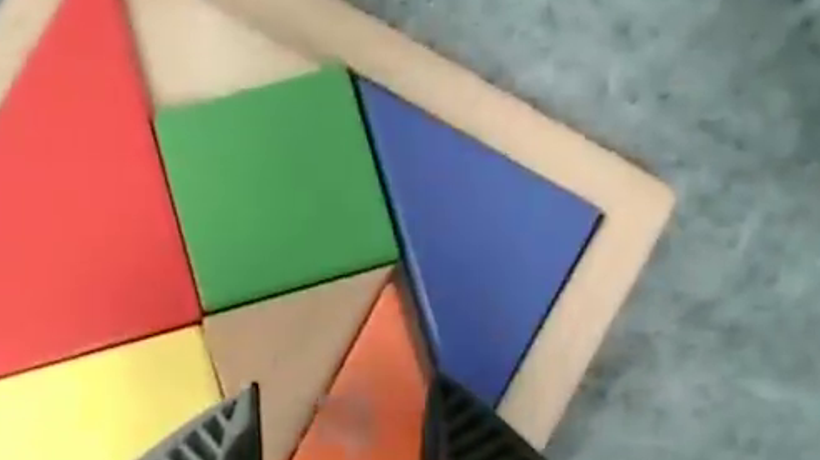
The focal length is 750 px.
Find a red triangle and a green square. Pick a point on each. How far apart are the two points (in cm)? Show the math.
Red triangle: pixel (45, 232), depth ~ 13.2 cm
Green square: pixel (270, 189), depth ~ 13.2 cm
Offset across the image ~ 4.0 cm
Depth offset = 13.2 - 13.2 = 0.0 cm
Total distance = sqrt(offset across the image**2 + depth offset**2) = sqrt(4.0**2 + 0.0**2) = 4.0 cm
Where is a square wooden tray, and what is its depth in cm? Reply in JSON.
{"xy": [479, 114], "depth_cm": 13.3}
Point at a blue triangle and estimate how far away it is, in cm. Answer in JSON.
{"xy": [479, 249], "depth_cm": 13.2}
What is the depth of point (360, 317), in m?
0.132
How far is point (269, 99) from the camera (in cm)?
13.3
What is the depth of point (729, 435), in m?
0.137
